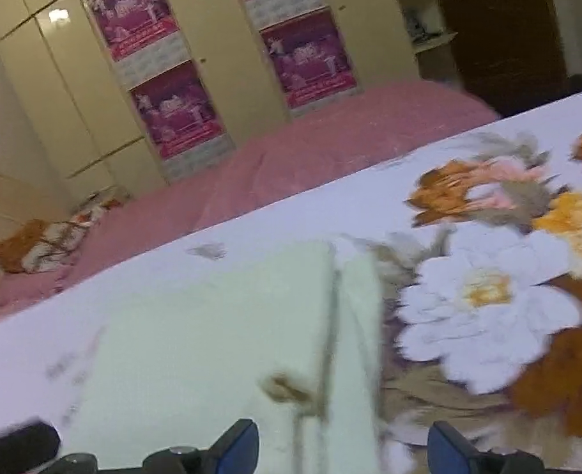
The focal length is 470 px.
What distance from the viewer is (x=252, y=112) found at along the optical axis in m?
2.558

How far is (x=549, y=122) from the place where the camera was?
0.455 metres

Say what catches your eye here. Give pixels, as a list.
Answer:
- garment (208, 345)

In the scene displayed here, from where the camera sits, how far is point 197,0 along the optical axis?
89.38 inches

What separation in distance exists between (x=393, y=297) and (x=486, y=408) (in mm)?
120

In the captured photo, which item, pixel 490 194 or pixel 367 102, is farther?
pixel 367 102

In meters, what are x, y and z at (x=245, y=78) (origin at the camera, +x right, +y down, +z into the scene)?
(-0.258, -0.859, 2.472)

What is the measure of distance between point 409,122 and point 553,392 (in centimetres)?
138.1

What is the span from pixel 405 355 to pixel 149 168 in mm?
2588

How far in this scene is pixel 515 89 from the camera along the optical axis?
9.564ft

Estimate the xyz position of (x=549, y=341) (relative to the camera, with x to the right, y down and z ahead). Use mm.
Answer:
(140, 53, 227)

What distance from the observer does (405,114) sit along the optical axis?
1.580 meters

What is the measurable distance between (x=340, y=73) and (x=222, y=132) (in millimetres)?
711

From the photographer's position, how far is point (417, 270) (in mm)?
334

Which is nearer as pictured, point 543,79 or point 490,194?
point 490,194

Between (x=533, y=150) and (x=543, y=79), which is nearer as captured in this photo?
(x=533, y=150)

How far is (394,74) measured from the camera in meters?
2.502

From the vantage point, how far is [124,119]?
8.282ft
